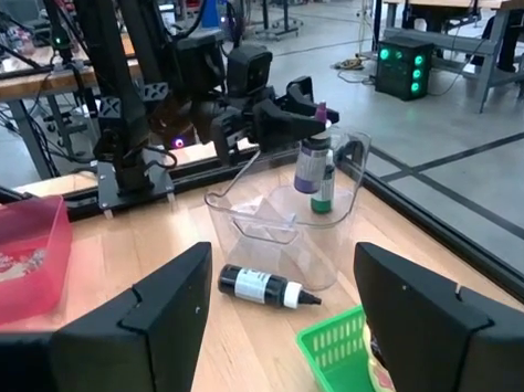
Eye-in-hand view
Input: Who is nearer to the camera, the green basket or the black-tipped bottle?
A: the green basket
B: the black-tipped bottle
Output: A
Input: width of the black-tipped bottle?
A: 0.8 inches
B: 1.2 inches
Output: B
Input: What would a ruler say the black-tipped bottle is, lengthwise?
A: 8.6 inches
B: 4.7 inches
Output: B
